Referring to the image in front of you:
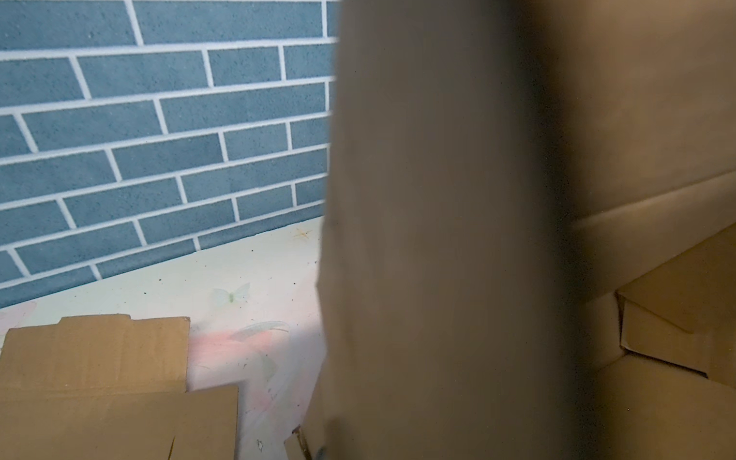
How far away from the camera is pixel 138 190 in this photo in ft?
1.253

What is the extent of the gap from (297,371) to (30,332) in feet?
0.728

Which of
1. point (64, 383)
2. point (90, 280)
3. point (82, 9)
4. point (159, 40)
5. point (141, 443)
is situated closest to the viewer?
point (141, 443)

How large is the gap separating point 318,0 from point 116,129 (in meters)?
0.283

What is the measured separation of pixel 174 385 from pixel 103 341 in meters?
0.069

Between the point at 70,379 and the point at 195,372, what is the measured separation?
0.092 metres

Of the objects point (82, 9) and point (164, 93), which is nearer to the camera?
point (82, 9)

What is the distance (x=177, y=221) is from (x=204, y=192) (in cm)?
5.1

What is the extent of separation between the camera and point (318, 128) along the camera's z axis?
497mm

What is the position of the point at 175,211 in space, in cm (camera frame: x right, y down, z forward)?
(-26.0, -2.2, 41.7)

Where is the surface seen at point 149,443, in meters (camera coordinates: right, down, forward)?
(-0.150, 0.136, 0.194)

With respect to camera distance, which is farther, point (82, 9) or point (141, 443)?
point (82, 9)

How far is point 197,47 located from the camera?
0.374 m

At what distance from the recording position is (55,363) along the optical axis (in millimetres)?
223

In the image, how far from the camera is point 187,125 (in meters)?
0.392

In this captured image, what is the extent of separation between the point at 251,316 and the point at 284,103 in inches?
10.99

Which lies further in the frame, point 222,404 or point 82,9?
point 82,9

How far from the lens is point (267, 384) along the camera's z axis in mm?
245

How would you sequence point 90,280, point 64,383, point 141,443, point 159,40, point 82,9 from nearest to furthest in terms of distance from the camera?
point 141,443 → point 64,383 → point 82,9 → point 159,40 → point 90,280

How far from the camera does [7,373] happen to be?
218 millimetres

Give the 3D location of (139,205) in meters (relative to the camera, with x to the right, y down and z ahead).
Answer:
(-0.290, -0.028, 0.387)

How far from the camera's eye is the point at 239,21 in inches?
15.43

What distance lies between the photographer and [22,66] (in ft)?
0.964
